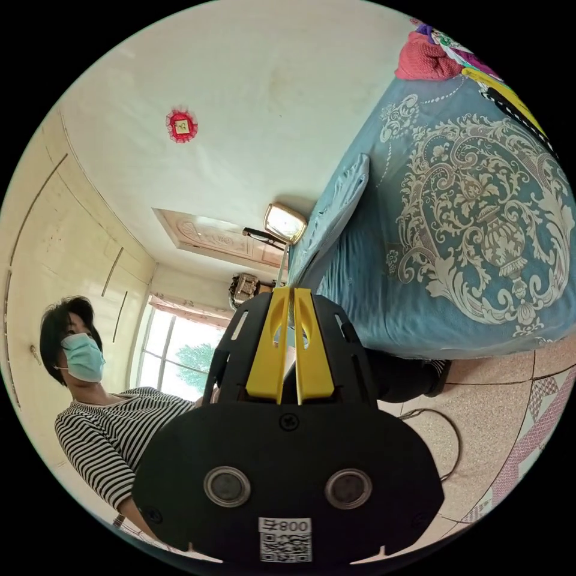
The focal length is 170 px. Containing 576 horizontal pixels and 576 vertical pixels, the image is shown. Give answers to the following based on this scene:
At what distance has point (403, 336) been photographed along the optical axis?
29.4 cm

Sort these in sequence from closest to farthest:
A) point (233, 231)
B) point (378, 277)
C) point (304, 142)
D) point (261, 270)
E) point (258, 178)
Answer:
point (378, 277) < point (304, 142) < point (258, 178) < point (233, 231) < point (261, 270)

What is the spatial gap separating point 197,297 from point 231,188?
306.0cm

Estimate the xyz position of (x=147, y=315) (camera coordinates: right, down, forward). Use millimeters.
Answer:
(-3687, 604, 3388)

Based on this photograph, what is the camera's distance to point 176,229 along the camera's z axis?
7.417ft

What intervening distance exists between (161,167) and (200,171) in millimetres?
467

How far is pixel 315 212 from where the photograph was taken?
1.270 meters

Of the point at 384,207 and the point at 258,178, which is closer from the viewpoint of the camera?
the point at 384,207

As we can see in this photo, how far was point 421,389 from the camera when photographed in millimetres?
374

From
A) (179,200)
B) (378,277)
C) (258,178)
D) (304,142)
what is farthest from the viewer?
(179,200)

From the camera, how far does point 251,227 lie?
185.7 cm

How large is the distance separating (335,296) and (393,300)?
0.316 meters

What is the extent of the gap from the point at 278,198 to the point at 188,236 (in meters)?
1.930

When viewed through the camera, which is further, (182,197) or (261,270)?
(261,270)

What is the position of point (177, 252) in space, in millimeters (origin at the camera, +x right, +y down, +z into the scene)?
(-2238, -796, 2828)

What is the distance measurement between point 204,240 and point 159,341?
3.023 metres

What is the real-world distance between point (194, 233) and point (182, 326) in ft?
8.199

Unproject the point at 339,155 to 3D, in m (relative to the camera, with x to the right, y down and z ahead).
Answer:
(0.330, -0.917, 0.876)

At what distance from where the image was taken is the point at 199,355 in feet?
11.736

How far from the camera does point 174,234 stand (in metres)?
2.420

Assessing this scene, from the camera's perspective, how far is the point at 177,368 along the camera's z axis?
339.2 cm

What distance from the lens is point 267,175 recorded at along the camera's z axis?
45.33 inches
